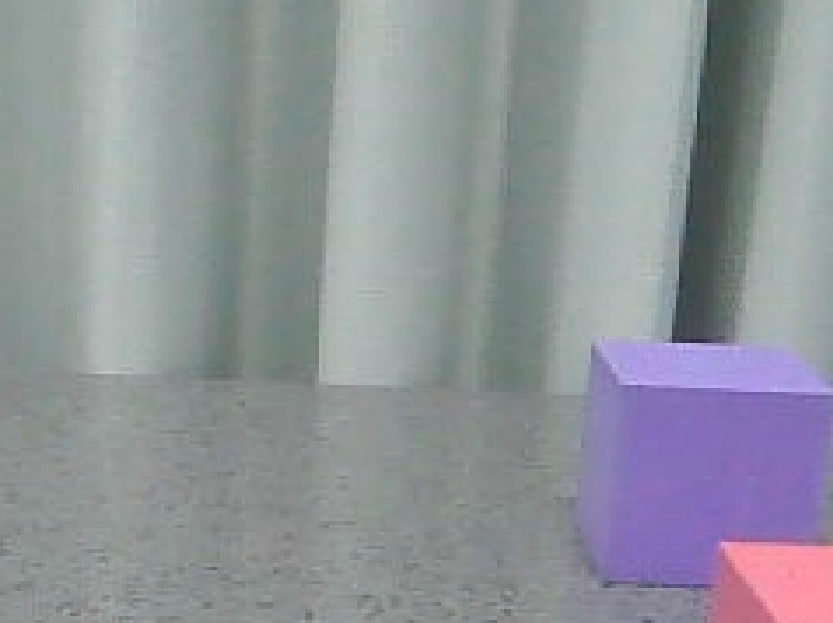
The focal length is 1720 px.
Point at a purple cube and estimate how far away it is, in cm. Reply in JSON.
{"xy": [701, 432], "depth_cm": 47.9}
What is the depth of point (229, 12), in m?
0.67
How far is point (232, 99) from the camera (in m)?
0.68
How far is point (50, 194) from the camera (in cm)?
68.3
